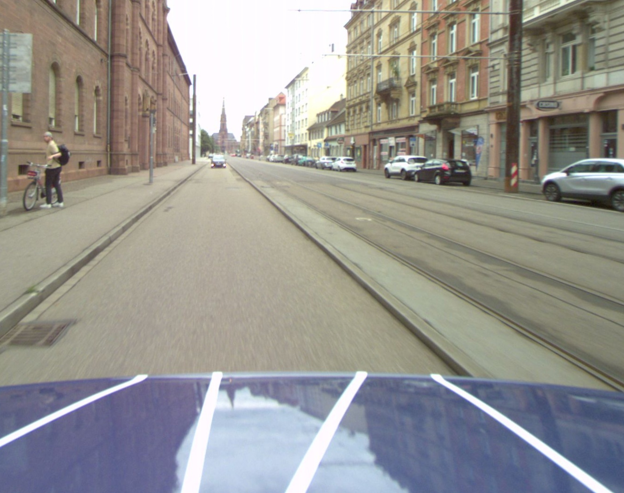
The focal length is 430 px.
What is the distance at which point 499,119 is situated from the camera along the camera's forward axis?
27.2 m

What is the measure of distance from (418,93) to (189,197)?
1078 inches

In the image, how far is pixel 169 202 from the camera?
13966mm

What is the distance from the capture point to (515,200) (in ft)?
58.1

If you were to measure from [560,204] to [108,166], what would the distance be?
847 inches

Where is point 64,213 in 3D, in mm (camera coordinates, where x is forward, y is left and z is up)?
(9510, 6083, 696)

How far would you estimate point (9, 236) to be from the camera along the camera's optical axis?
6.81m

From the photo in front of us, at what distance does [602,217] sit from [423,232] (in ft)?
23.5

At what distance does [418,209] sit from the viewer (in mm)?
13411

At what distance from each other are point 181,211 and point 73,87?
422 inches

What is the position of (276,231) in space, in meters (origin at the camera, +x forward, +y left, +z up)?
(9.10, 0.82, 0.32)

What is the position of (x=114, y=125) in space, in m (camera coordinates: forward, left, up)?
(23.03, 11.87, 6.99)

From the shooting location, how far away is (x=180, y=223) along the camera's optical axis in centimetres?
985

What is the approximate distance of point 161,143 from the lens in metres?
39.5

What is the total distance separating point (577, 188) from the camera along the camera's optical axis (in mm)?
16220

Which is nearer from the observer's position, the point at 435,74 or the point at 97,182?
the point at 97,182

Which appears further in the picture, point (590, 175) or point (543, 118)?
point (543, 118)

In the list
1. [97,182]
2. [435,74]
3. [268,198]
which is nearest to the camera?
[268,198]

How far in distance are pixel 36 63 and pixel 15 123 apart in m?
2.45

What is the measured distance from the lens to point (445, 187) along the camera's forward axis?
23.4 metres

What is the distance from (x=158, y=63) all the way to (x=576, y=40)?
3222 centimetres

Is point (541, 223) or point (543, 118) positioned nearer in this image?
point (541, 223)

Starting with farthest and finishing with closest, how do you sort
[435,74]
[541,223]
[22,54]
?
[435,74] > [541,223] > [22,54]
